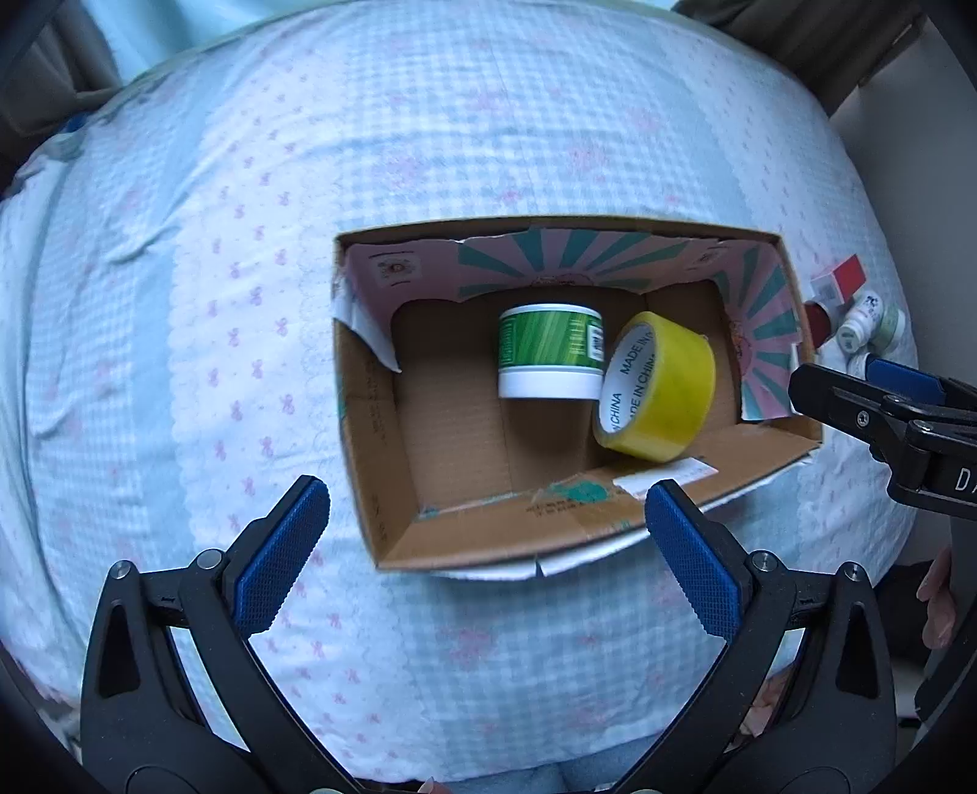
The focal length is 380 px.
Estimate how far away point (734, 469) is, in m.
0.197
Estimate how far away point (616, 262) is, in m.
0.236
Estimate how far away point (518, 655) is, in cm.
24.0
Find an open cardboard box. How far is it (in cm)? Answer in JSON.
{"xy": [391, 422], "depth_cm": 22.9}
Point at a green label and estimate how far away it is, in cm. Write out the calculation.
Location: (548, 353)
Opposite edges: (499, 338), (603, 340)
Apparent size = sqrt((603 - 499)**2 + (340 - 338)**2) = 104 px
Actual size ~ 6.2 cm
Distance from the camera = focal length * actual size / apparent size = 380 * 6.2 / 104 = 22.7 cm
